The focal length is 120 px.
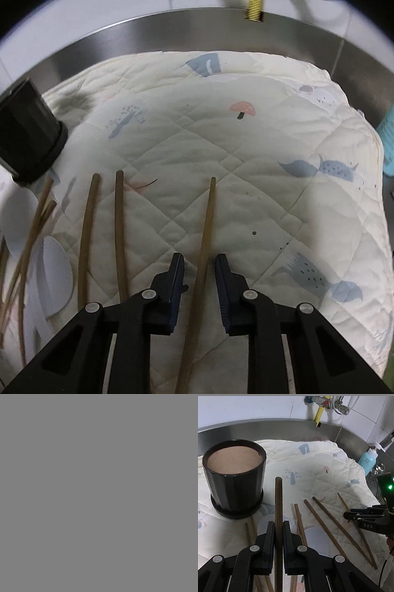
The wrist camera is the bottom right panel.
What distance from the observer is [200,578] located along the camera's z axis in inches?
1.59

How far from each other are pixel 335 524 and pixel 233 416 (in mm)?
362

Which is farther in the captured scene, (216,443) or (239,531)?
(216,443)

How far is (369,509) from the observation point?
0.267 meters

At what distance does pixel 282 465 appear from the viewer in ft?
1.134

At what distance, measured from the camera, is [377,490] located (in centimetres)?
46.2

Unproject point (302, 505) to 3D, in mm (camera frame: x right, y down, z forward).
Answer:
(16, 26, 280)

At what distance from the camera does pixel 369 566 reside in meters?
0.216

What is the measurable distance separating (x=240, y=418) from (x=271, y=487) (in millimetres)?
200

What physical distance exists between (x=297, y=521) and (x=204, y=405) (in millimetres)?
333

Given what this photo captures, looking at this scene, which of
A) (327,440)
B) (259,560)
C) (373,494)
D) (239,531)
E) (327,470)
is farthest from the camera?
(327,440)

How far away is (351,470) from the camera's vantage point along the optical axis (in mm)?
430

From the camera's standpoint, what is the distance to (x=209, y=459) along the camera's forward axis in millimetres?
160

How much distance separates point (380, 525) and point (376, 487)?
382 mm

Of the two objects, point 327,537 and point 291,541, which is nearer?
point 291,541

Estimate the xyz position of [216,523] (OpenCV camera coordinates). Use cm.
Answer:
(-14.7, 5.8, 19.0)

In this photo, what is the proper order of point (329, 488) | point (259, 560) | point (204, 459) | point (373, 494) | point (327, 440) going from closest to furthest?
1. point (259, 560)
2. point (204, 459)
3. point (329, 488)
4. point (373, 494)
5. point (327, 440)

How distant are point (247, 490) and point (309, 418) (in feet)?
1.219

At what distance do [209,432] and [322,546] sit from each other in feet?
1.133

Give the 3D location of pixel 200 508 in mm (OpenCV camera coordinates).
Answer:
(-191, 32, 192)

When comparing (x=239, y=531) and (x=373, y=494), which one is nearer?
(x=239, y=531)

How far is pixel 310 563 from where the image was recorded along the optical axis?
0.066m

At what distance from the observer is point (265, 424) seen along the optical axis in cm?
28.4
